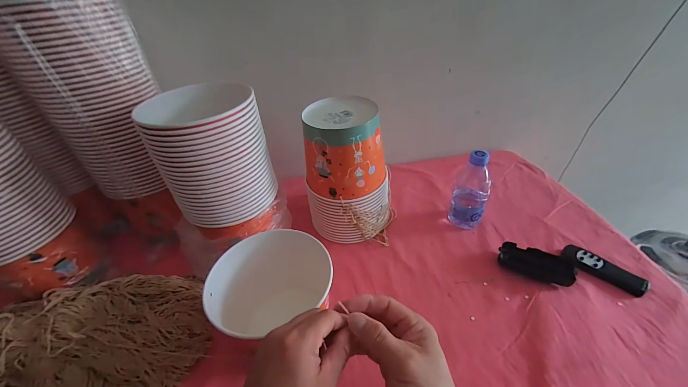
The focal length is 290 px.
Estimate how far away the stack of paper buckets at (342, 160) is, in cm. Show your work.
Edges: (341, 96), (352, 243)
Actual size ≈ 28.1 cm
Apparent size = √((352 − 341)² + (243 − 96)²) = 147 px
Distance from the camera = focal length × actual size ÷ apparent size = 290 × 28.1 ÷ 147 = 55.4 cm
